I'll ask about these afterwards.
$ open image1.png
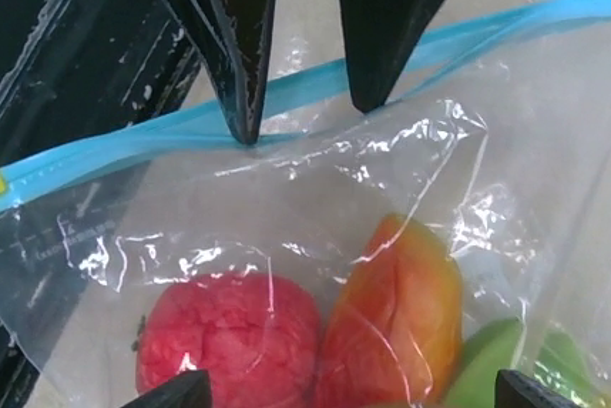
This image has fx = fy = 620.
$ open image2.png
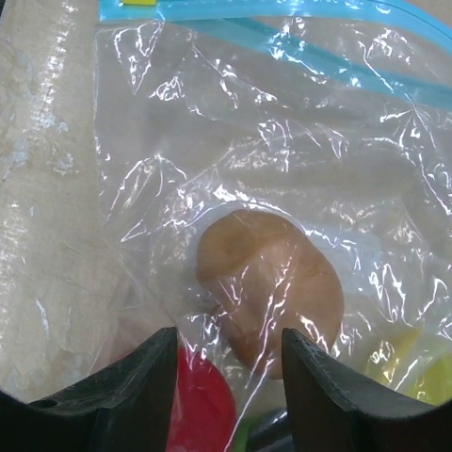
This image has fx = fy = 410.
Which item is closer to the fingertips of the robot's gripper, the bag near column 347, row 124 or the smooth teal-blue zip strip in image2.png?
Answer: The bag
